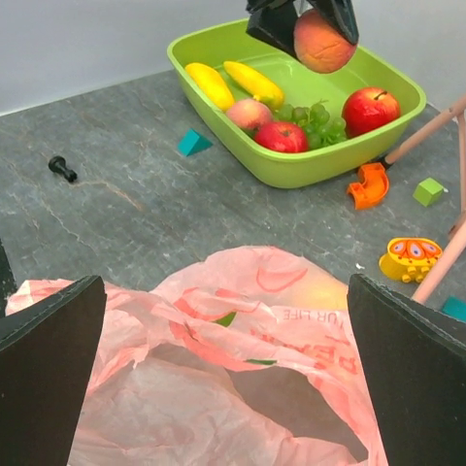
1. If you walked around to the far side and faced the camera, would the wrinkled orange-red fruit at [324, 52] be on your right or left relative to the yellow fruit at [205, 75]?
left
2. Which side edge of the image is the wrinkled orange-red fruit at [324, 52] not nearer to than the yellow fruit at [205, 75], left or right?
left
